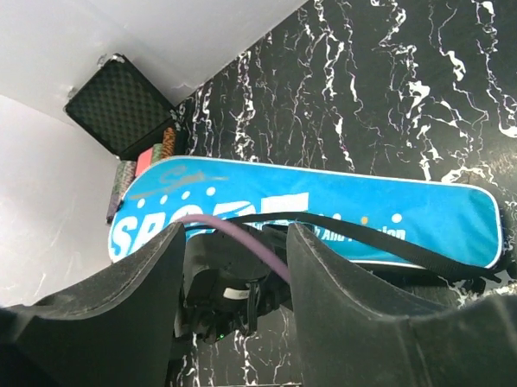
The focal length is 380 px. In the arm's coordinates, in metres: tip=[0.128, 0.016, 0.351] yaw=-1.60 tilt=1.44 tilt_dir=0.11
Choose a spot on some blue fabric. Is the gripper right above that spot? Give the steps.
Blue fabric: pixel (438, 214)
Going straight down, the gripper lands at: (494, 329)
Offset right in the picture ≈ -0.010 m
Offset up in the picture ≈ 0.113 m
Picture right, in the arm's axes = (cos(yaw), sin(yaw)) = (cos(-1.60), sin(-1.60)) = (-0.029, -1.000)
Picture up, in the arm's axes = (-sin(yaw), cos(yaw)) = (1.000, -0.029)
Move = offset right × picture right + offset up × picture up = -0.010 × (-0.029, -1.000) + 0.113 × (1.000, -0.029) = (0.113, 0.007) m
Goal = tip + move = (0.128, 0.016) + (0.113, 0.007) = (0.241, 0.023) m
Length of the move = √(0.113² + 0.007²) = 0.113 m
Lined up (within 0.02 m)? 0.113 ≥ 0.02, so no
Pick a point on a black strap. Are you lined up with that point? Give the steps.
Black strap: pixel (420, 256)
Going straight down, the gripper lands at: (494, 329)
Offset right in the picture ≈ -0.037 m
Offset up in the picture ≈ 0.071 m
Picture right, in the arm's axes = (cos(yaw), sin(yaw)) = (cos(-1.60), sin(-1.60)) = (-0.029, -1.000)
Picture up, in the arm's axes = (-sin(yaw), cos(yaw)) = (1.000, -0.029)
Move = offset right × picture right + offset up × picture up = -0.037 × (-0.029, -1.000) + 0.071 × (1.000, -0.029) = (0.072, 0.035) m
Goal = tip + move = (0.128, 0.016) + (0.072, 0.035) = (0.200, 0.051) m
Length of the move = √(0.072² + 0.035²) = 0.080 m
Lined up (within 0.02 m)? 0.080 ≥ 0.02, so no
